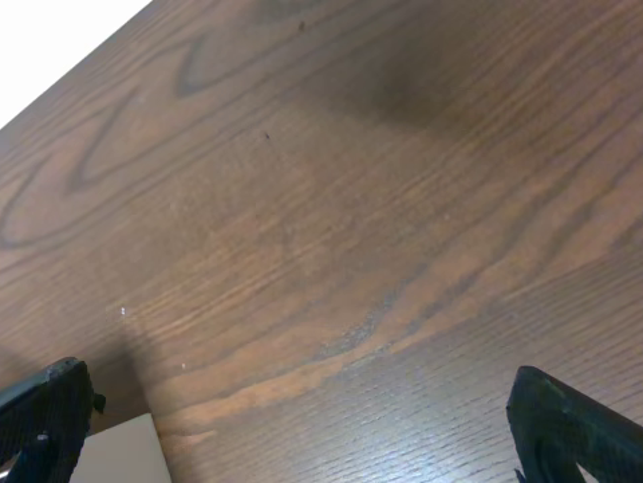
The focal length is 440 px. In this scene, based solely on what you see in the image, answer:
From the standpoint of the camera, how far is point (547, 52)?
0.879ft

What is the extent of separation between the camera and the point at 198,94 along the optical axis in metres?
0.34

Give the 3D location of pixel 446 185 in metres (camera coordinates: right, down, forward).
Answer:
(0.078, -0.035, 0.279)

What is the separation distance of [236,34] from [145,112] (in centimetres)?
10.0

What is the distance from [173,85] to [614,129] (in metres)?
0.31

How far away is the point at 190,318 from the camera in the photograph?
32.7cm

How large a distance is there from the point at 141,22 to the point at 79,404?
1.225 ft

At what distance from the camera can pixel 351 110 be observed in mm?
303

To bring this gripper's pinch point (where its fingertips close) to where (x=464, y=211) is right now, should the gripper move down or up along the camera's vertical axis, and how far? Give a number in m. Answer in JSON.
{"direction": "up", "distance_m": 0.053}

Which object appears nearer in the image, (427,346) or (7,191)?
(427,346)

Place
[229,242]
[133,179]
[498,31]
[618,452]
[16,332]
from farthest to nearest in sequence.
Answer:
[16,332]
[133,179]
[229,242]
[498,31]
[618,452]

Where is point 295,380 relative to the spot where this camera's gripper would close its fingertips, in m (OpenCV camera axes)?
(-0.012, 0.061, 0.203)

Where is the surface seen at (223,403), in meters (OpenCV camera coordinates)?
(-0.072, 0.118, 0.313)

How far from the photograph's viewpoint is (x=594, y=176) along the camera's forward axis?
0.26 meters

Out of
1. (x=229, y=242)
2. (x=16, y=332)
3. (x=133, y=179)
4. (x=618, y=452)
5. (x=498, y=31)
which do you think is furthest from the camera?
(x=16, y=332)

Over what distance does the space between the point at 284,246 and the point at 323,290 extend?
1.66 inches

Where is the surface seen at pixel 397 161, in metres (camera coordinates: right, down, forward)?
(0.049, -0.053, 0.290)

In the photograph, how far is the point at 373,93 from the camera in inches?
11.78

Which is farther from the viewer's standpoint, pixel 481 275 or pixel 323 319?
pixel 323 319

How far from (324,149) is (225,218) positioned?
0.296 feet

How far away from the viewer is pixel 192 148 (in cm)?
34.0

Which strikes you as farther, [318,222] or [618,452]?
[318,222]

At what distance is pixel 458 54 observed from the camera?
284mm

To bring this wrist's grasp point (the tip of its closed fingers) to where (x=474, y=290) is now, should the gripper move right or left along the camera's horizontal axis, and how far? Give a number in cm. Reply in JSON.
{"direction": "right", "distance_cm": 9.8}

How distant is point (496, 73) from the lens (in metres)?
0.28

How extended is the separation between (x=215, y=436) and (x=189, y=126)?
23.8 centimetres

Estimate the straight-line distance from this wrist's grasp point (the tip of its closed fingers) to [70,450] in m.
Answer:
0.05
